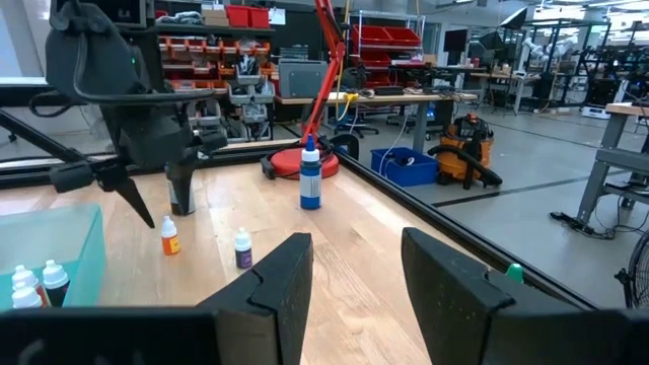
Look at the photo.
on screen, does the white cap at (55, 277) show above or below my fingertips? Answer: below
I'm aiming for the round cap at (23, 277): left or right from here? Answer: left
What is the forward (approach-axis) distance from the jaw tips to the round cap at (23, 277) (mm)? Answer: 94 millimeters
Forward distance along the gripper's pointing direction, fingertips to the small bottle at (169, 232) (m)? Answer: 0.258 meters
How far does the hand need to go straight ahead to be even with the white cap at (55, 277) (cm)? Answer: 16.0 centimeters
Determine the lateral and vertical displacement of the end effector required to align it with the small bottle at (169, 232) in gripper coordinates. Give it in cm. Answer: 20.3 centimeters to the left and 14.2 centimeters down
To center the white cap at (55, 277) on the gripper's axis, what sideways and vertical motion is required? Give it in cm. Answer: 26.6 centimeters to the left and 13.5 centimeters down
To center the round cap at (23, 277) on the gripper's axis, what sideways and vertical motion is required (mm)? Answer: 222 millimeters to the left and 85 millimeters down
